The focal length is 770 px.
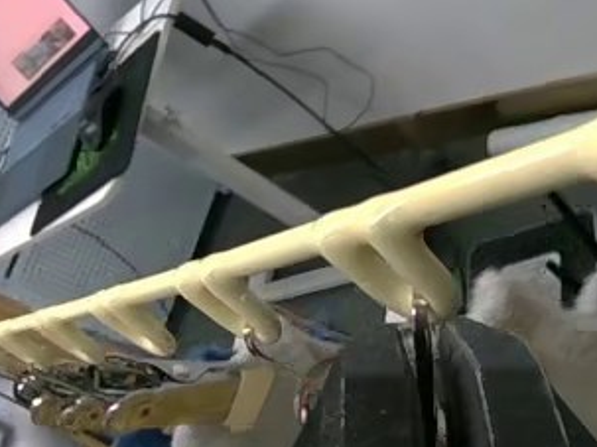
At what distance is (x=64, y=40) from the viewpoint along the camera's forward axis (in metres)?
1.335

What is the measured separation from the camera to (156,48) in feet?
3.636

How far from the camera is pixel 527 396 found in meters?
0.074

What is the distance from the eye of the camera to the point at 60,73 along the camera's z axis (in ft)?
4.534

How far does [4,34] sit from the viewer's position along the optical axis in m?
1.375

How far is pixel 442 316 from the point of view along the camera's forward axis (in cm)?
10.5

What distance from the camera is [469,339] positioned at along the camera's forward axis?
8.6cm
